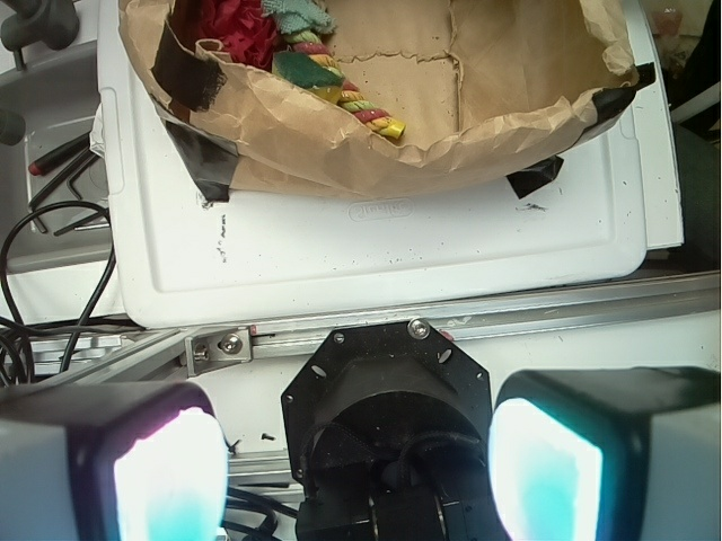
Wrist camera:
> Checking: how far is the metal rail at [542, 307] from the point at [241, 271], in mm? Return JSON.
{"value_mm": 233}
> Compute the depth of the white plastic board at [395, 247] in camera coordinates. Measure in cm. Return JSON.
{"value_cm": 28.3}
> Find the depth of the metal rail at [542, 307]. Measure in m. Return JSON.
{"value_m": 0.282}
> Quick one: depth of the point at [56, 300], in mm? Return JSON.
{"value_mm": 335}
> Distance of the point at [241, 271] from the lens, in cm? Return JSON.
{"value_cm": 28.6}
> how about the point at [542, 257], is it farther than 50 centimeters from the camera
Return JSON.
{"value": false}
